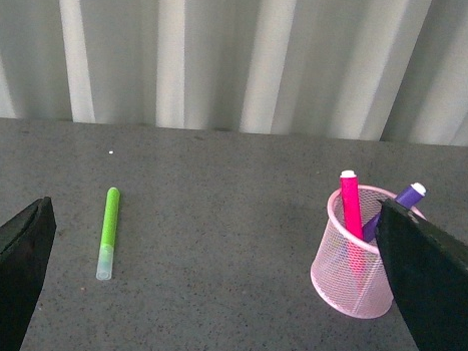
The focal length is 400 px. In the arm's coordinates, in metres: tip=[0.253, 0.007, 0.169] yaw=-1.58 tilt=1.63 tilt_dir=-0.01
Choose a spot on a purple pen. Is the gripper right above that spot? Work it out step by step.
Purple pen: at (414, 193)
Going straight down, the gripper lands: below the picture
Error right in the picture ≈ 0.200 m
Error up in the picture ≈ 0.197 m
Picture right, in the arm's axes = (cos(yaw), sin(yaw)) = (cos(-1.58), sin(-1.58)) = (-0.009, -1.000)
Picture up, in the arm's axes = (-sin(yaw), cos(yaw)) = (1.000, -0.009)
Move = error right * picture right + error up * picture up = 0.200 * (-0.009, -1.000) + 0.197 * (1.000, -0.009) = (0.195, -0.202) m
New position = tip + move = (0.253, 0.007) + (0.195, -0.202) = (0.448, -0.195) m
Distance to move = sqrt(0.195^2 + (-0.202)^2) = 0.281 m
Lined up (within 0.02 m)? 0.281 >= 0.02, so no
